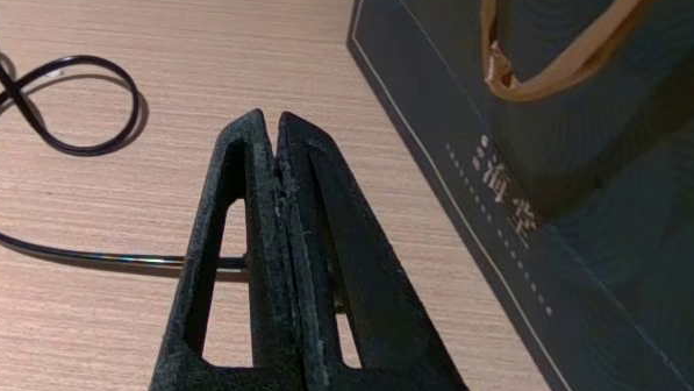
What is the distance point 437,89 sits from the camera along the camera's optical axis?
333 mm

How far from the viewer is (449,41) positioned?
1.042ft

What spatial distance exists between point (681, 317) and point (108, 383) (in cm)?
17.9

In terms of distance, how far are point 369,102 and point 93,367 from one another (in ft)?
0.656

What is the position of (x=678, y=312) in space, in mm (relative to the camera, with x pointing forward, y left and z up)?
(225, -89, -32)

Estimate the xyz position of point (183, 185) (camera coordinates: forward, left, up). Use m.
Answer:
(0.331, 0.074, 0.004)

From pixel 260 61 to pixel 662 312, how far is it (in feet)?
0.800

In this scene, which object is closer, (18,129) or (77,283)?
(77,283)

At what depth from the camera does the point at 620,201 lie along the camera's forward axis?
239 mm

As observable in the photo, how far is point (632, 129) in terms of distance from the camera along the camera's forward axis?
0.228 metres

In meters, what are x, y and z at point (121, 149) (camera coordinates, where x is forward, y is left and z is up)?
(0.341, 0.106, 0.022)

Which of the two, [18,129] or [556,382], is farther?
[18,129]

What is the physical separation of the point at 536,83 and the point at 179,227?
6.33 inches

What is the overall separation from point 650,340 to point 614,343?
0.016 meters

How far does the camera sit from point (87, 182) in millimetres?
323

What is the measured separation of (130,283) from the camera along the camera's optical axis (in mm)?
288

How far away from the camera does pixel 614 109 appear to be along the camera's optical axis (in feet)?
0.766

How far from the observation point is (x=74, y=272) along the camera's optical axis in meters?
0.287

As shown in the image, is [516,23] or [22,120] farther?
[22,120]

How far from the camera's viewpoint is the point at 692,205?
0.213 meters
